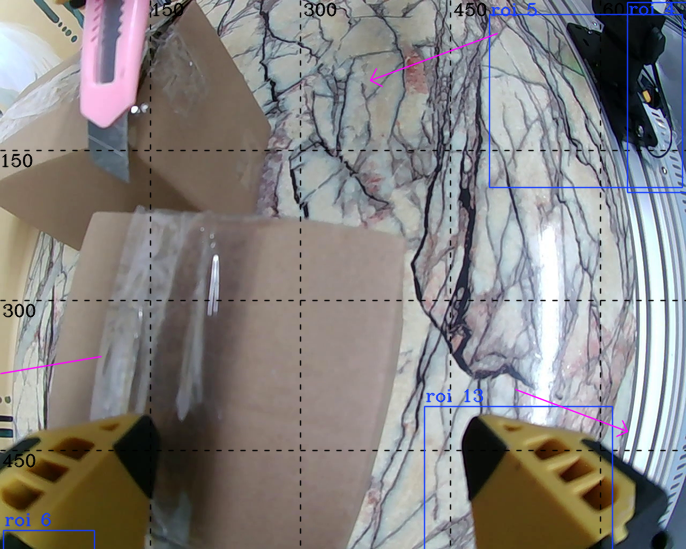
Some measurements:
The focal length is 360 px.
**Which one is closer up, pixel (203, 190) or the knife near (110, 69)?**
The knife near (110, 69)

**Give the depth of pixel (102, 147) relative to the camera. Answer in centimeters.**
11.3 centimetres

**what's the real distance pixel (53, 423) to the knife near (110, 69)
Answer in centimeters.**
14.0 centimetres

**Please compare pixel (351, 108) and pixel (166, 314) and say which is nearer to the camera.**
Pixel (166, 314)

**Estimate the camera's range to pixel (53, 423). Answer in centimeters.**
10.5 centimetres

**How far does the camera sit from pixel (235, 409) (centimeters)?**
9.3 centimetres

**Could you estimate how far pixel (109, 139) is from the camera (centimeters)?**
11.1 centimetres

